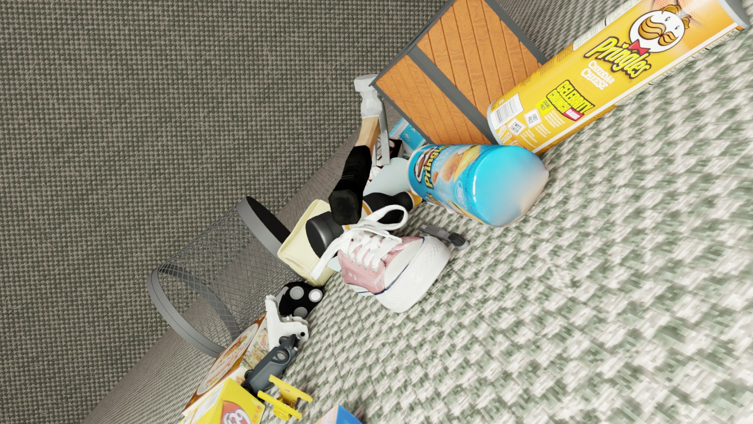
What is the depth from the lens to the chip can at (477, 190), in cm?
56.2
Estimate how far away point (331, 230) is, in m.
0.703
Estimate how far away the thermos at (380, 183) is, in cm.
81.0
